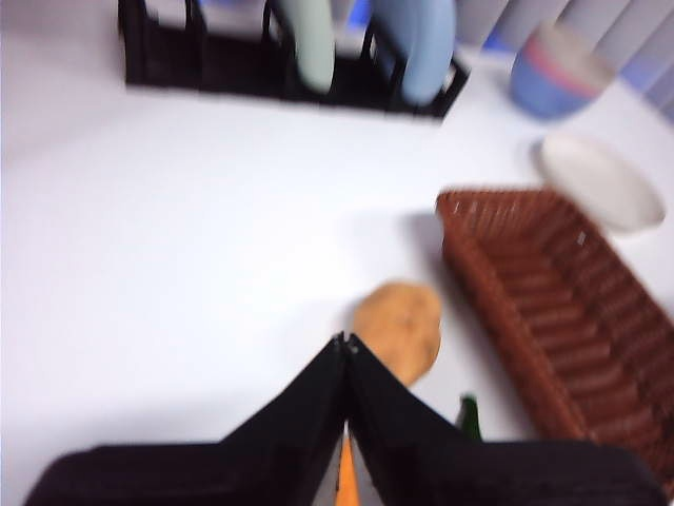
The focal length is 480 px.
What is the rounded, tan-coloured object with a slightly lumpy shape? The rounded, tan-coloured object appears to be a potato.
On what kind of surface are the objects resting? The objects are resting on a plain white surface.
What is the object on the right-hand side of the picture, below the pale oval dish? A brown basket
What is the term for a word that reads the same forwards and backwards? A palindrome
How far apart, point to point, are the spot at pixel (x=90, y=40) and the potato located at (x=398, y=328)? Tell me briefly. About 44.3 cm apart.
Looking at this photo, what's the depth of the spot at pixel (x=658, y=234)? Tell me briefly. Around 67.5 cm.
